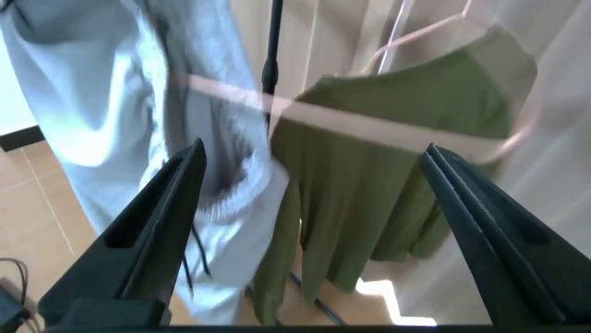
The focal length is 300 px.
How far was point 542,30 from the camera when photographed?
462 mm

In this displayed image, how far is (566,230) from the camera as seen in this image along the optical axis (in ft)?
1.996

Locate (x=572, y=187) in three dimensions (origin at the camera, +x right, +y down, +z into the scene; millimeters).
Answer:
(524, 35, 556)

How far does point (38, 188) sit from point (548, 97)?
1.843m

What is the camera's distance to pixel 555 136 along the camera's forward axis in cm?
53.0

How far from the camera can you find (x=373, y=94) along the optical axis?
0.431 metres

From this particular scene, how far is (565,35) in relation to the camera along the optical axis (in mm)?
449

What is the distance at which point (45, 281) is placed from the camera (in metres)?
1.093

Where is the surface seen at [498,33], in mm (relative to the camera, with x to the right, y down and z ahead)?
(341, -226, 494)

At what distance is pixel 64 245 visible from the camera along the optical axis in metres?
1.188

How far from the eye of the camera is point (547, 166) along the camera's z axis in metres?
0.565

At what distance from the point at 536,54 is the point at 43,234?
1.671 metres

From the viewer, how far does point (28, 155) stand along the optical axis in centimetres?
148.1

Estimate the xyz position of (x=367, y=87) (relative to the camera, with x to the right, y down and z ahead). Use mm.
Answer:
(103, -115, 423)
